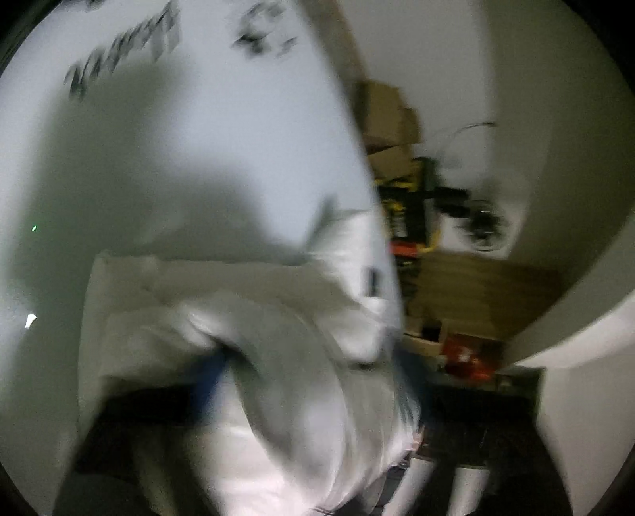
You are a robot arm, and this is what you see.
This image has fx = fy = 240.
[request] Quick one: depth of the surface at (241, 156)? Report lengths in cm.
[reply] about 15.1 centimetres
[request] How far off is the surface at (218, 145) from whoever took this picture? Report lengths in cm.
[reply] about 13.4 centimetres
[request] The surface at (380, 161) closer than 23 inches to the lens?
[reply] no
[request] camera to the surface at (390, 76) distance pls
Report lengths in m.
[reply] about 1.049 metres
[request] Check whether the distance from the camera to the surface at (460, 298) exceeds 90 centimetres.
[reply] yes
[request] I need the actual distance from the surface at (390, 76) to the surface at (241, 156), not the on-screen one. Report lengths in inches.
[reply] about 57.3 inches
